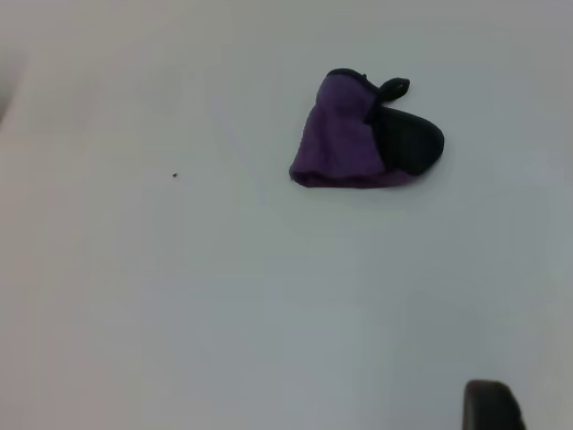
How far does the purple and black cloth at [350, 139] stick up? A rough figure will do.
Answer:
1 inch
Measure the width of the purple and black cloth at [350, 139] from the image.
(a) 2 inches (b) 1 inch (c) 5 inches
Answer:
c
